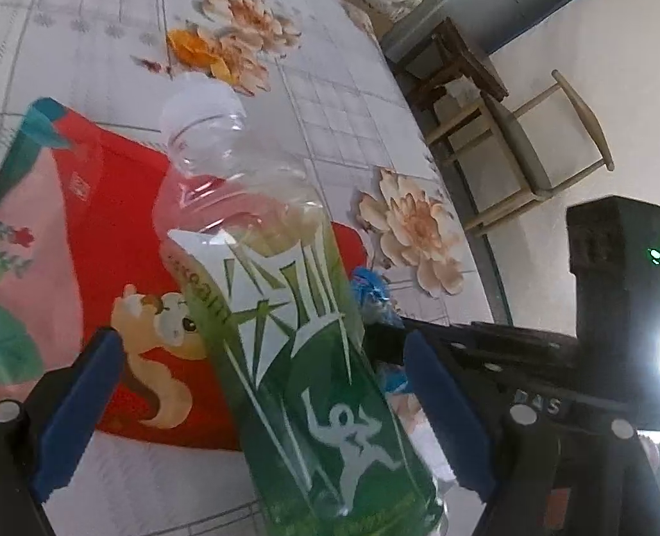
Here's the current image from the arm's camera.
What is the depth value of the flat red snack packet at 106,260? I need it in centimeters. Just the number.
14.1

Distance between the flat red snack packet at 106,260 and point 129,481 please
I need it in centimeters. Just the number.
8.9

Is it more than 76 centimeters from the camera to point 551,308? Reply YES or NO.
YES

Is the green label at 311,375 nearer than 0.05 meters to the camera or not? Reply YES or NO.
NO

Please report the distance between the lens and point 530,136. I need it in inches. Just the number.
58.7

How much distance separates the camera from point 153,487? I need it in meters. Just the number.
0.124

